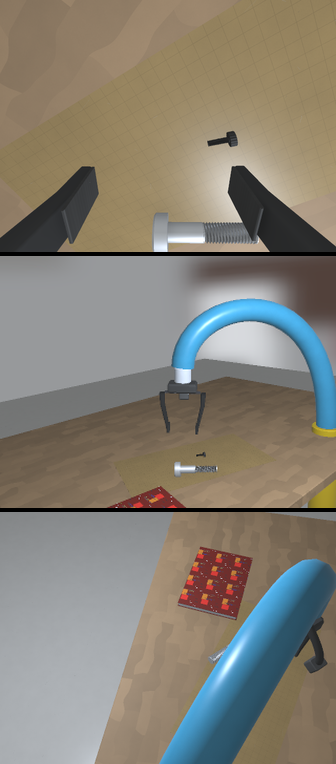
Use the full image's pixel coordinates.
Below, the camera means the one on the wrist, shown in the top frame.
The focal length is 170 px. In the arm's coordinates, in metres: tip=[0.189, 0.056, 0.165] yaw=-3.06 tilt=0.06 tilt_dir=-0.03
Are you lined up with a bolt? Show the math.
Bolt: at (229, 139)
Spot straight below the gripper: (168, 132)
Error right in the image ≈ 0.057 m
Error up in the image ≈ -0.003 m
Image right, in the arm's axes = (cos(yaw), sin(yaw)) = (cos(-3.06), sin(-3.06)) = (-0.997, -0.082)
Image up, in the arm's axes = (-sin(yaw), cos(yaw)) = (0.082, -0.997)
Move = error right × image right + error up × image up = 0.057 × (-0.997, -0.082) + (-0.003) × (0.082, -0.997) = (-0.057, -0.002) m
Target = tip + move = (0.189, 0.056) + (-0.057, -0.002) = (0.132, 0.054) m
Distance to move = √((-0.057)² + (-0.002)²) = 0.057 m
Lined up (within 0.02 m)? 0.057 ≥ 0.02, so no
